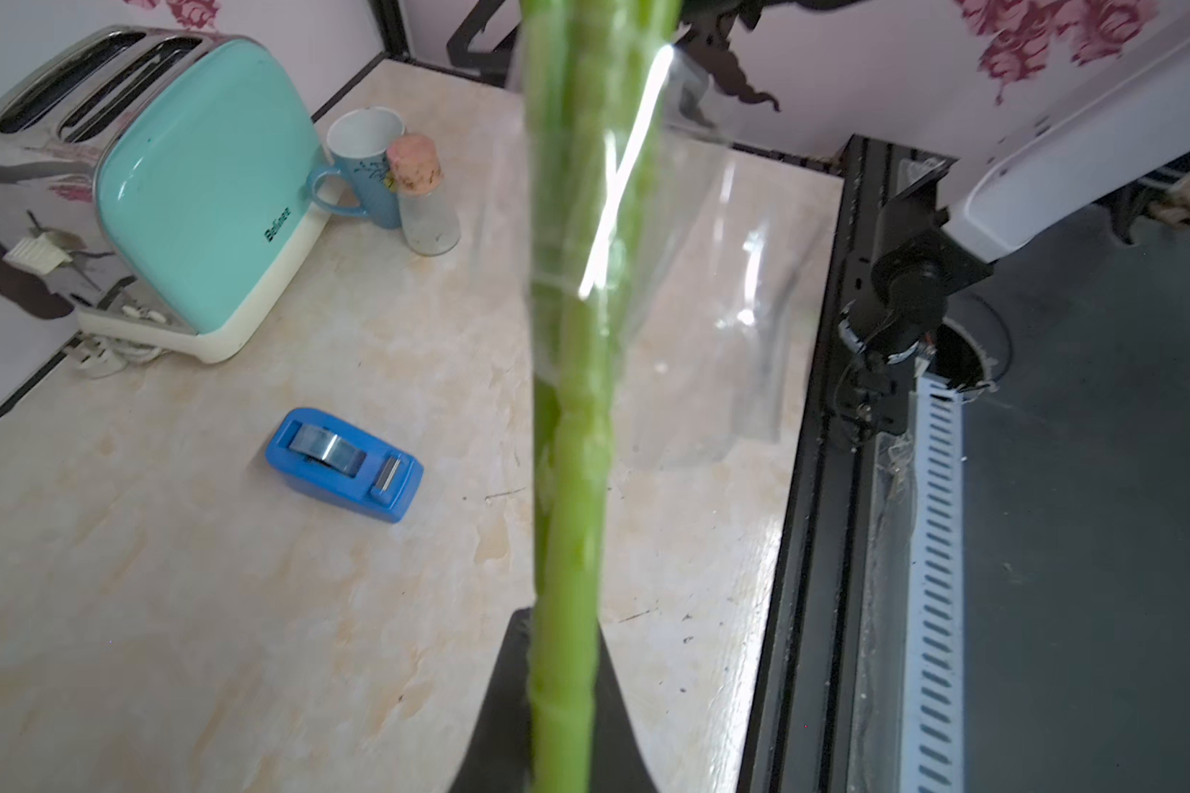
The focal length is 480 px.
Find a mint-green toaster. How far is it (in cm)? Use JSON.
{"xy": [132, 170], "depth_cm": 36.7}
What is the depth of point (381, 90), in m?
0.74
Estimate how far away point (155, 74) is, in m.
0.40
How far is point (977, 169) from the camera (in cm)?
35.1
